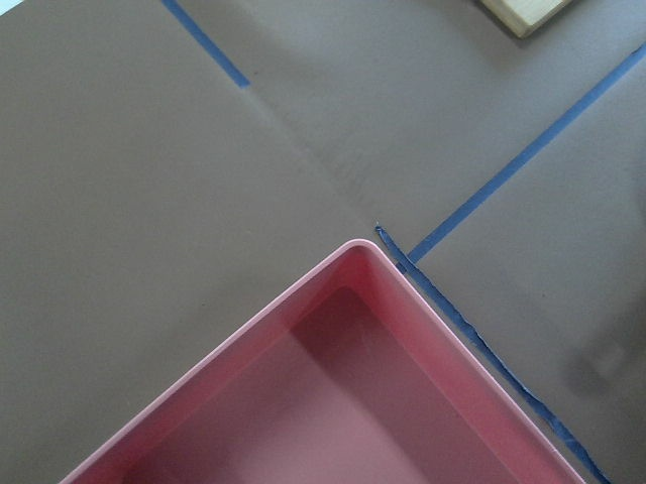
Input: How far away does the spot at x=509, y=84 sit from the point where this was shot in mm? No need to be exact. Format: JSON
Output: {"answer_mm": 419}
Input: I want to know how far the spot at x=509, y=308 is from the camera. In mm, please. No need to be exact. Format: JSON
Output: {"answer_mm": 374}
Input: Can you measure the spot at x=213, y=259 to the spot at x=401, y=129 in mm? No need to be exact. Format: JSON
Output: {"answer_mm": 193}
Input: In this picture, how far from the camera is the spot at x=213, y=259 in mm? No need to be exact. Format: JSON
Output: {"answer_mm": 374}
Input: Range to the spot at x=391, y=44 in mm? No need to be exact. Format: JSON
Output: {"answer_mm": 423}
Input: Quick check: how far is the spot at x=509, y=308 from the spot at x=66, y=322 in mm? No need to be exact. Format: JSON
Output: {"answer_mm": 346}
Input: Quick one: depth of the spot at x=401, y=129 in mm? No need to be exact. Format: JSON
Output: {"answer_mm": 405}
